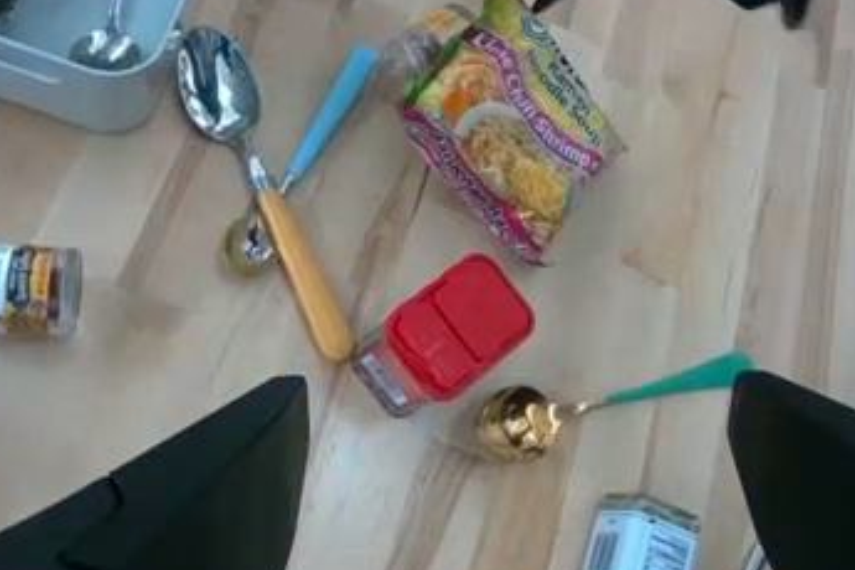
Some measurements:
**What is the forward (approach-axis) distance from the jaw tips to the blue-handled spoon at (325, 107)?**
About 14 inches.

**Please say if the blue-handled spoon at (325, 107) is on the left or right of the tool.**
Left.

